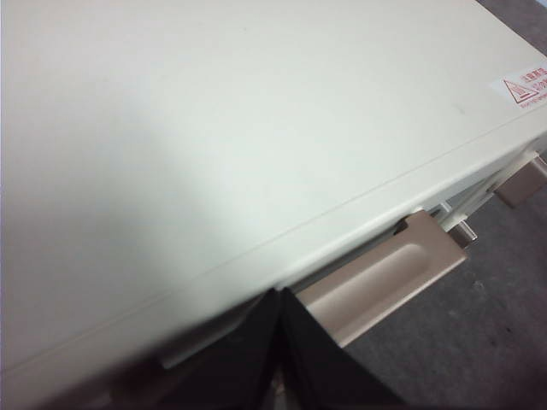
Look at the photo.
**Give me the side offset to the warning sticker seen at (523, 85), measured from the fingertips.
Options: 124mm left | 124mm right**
124mm right

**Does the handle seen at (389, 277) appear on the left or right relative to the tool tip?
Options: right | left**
right

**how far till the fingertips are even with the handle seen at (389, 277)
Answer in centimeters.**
1.8cm

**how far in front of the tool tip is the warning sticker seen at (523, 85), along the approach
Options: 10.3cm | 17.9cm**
10.3cm

